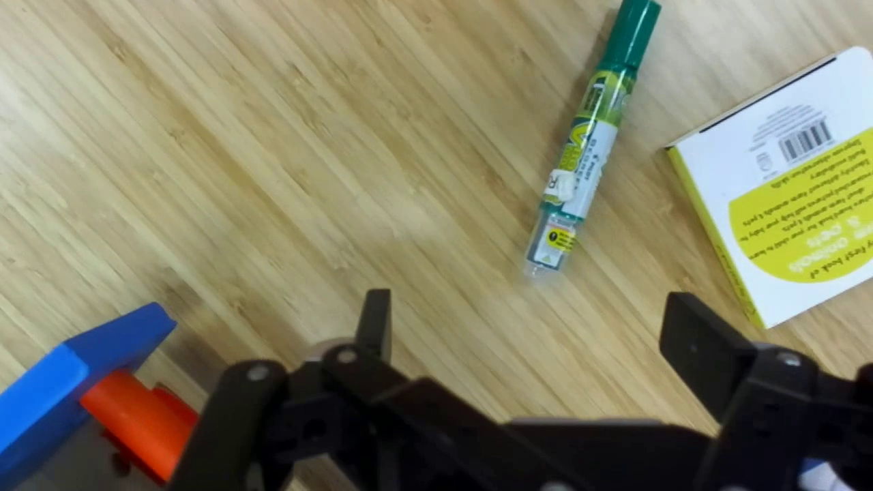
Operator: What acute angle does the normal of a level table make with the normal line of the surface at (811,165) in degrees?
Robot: roughly 1°
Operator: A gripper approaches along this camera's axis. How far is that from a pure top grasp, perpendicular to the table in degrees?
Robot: roughly 8°
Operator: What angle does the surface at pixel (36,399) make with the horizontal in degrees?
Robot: roughly 24°
